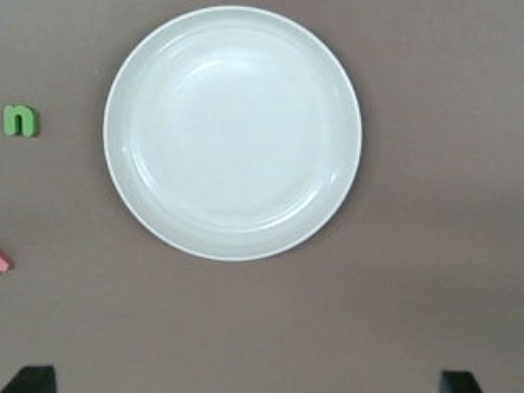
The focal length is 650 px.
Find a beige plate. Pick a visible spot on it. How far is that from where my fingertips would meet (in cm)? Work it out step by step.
Where the fingertips would meet: at (253, 385), depth ≈ 16.4 cm
Beige plate: at (232, 131), depth ≈ 51.8 cm
Forward = object depth − fingertip depth = 51.8 − 16.4 = 35.4 cm
Right of the fingertips ≈ -4.0 cm
Down from the fingertips ≈ -7.3 cm
Distance = √(forward² + right² + down²) = √(35.4² + (-4.0)² + (-7.3)²) = 36.4 cm
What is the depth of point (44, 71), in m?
0.515
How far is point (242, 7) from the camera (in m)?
0.483
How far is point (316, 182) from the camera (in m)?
0.521
